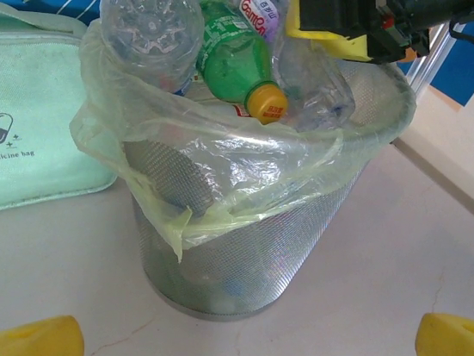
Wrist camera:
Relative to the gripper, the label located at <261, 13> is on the right.
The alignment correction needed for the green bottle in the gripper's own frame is 1.0cm to the left and 5.7cm up.
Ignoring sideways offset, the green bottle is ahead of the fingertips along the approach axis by 23.1cm.
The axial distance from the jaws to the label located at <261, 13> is 30.5cm.
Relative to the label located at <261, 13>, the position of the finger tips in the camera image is lower.
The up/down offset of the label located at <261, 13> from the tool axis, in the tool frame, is 9.9cm up.
